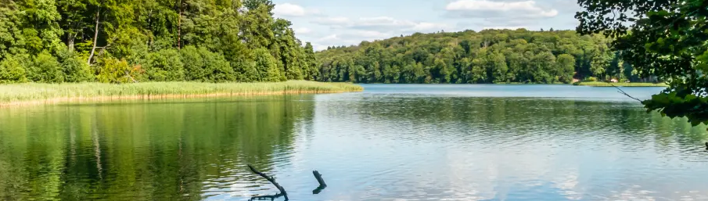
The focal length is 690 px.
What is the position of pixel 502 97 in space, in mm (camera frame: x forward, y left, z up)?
(70889, -14573, 314)

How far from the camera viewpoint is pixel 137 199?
12.7 metres

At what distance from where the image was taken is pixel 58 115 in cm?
3437

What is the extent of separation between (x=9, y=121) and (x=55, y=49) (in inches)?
1405

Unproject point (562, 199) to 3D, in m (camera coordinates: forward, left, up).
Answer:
(13.88, -3.97, -1.90)

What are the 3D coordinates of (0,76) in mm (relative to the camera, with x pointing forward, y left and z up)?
(54762, 29648, 2028)

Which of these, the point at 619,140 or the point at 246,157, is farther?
the point at 619,140

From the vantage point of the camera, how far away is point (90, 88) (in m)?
52.7

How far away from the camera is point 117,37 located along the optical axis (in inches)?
2768

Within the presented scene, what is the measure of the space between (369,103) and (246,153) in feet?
110

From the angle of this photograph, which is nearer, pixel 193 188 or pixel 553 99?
pixel 193 188

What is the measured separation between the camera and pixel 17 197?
12617 millimetres

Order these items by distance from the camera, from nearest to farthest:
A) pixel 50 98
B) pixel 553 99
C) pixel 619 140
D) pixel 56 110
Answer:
pixel 619 140
pixel 56 110
pixel 50 98
pixel 553 99

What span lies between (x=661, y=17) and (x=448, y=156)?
49.0 feet

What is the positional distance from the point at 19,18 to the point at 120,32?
41.9 feet

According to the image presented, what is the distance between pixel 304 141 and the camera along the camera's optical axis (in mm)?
24179

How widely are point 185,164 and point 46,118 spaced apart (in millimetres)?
18196

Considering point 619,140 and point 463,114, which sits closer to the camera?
point 619,140

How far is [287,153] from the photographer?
20482 millimetres

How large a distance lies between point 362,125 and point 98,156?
47.6 ft

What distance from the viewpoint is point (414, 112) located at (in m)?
41.9

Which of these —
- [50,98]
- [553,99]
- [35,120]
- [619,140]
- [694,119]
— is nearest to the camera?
[694,119]

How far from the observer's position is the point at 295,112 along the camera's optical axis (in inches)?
1605
